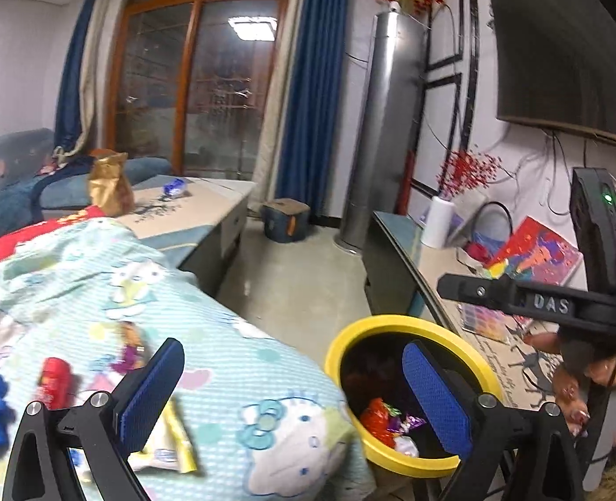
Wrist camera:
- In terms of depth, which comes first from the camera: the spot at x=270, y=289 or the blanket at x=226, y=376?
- Pretty sure it's the blanket at x=226, y=376.
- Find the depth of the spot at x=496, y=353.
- The depth is 47.0 centimetres.
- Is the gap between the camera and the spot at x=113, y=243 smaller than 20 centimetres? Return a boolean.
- False
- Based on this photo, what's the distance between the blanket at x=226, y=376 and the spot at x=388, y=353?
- 30.1 centimetres
